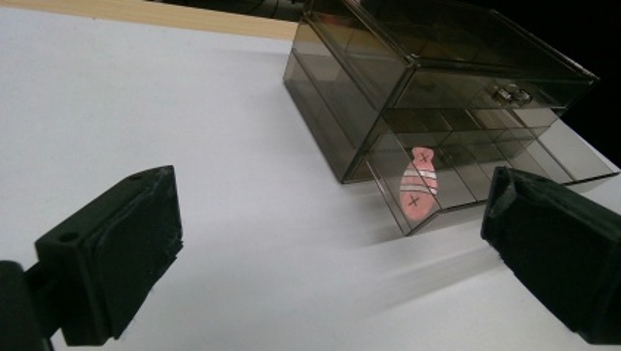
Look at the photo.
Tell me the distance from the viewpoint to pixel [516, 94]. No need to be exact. 239 mm or so.
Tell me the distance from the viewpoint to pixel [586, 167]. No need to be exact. 286 mm or so.
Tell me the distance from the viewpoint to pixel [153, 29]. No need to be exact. 305 mm or so.
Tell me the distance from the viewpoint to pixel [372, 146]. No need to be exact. 215 mm or so.
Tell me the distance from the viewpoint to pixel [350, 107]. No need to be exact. 222 mm or so.
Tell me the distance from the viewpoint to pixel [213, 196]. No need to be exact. 203 mm or so.
